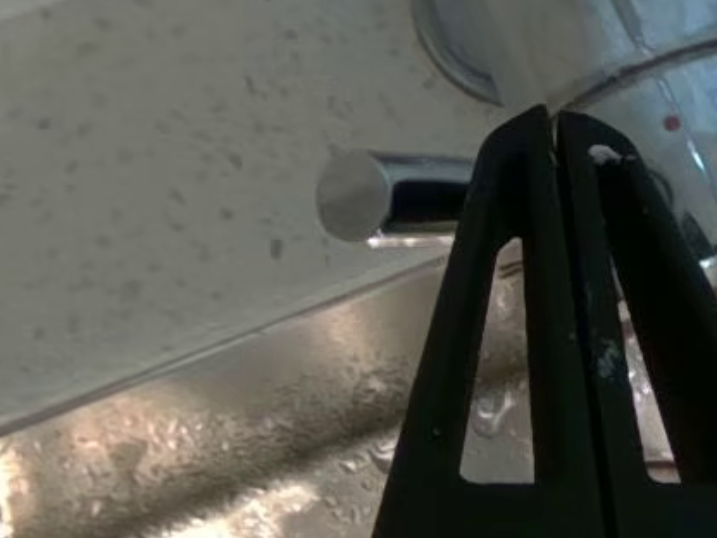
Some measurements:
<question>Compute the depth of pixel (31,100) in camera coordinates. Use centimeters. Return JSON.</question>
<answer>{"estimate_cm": 25.0}</answer>
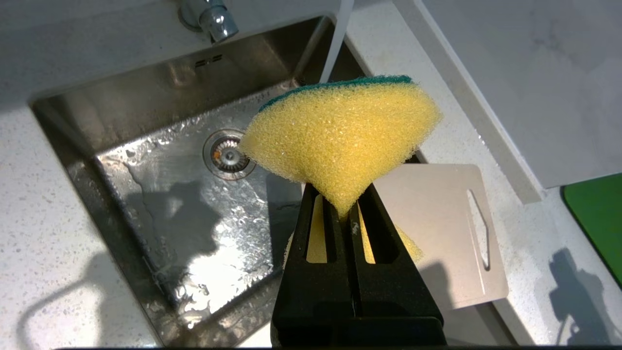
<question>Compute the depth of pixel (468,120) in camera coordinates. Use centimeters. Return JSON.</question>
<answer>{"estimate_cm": 59.4}</answer>
